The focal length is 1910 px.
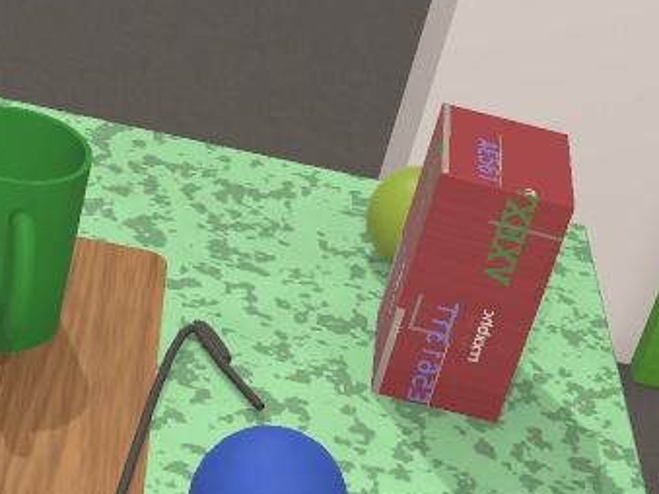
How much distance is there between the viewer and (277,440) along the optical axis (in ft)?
2.527

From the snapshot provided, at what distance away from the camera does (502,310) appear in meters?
0.909

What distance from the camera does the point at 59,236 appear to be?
86.7 cm

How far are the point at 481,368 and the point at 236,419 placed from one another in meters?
0.124

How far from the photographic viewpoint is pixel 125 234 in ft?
3.304

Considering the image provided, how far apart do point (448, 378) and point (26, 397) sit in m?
0.207

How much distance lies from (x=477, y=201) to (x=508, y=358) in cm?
8.7

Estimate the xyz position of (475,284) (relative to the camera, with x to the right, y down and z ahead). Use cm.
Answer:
(6.9, 1.8, 90.3)

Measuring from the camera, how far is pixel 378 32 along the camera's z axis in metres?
2.946

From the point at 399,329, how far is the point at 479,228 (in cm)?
6.7

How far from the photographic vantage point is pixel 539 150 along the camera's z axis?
36.22 inches

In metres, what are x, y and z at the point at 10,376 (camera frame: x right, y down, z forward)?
(-0.146, 0.059, 0.872)

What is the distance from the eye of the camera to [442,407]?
93.8 centimetres

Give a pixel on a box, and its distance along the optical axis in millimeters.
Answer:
(473, 263), 897 millimeters

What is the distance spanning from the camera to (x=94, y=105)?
251.3 cm
